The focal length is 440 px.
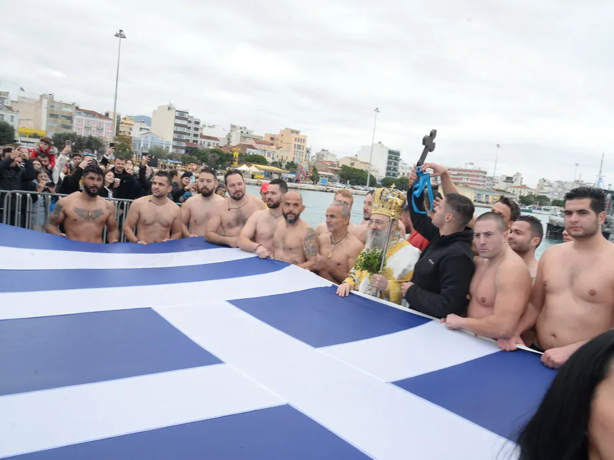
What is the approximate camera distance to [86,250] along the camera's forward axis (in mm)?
4194

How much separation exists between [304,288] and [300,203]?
3.84ft

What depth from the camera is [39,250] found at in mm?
3945

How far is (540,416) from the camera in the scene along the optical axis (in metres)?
0.97

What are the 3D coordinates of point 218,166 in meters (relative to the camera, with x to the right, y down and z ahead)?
(-13.91, -10.00, 70.34)

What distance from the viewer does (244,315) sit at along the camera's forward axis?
286cm

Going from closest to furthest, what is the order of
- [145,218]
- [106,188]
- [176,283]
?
[176,283] < [145,218] < [106,188]

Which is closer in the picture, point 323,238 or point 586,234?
point 586,234

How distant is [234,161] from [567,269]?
76.4m

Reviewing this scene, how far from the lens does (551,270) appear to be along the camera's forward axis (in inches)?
102

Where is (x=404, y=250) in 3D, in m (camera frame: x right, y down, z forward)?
(0.72, 0.16, 3.28)

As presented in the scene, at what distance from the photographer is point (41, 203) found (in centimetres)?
673

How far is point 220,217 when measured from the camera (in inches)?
200

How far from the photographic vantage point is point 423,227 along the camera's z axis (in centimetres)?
368

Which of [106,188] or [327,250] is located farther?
[106,188]

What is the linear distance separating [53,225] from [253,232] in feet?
6.96

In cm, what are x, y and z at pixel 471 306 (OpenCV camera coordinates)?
(101, 47, 269)

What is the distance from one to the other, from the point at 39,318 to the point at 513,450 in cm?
241

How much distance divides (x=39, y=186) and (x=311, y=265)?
5626mm

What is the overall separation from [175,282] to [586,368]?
3.04m

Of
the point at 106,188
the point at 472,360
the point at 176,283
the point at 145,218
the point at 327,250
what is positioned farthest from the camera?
the point at 106,188

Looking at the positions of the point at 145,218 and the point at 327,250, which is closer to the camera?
the point at 327,250

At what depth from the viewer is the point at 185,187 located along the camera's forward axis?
8.12 m
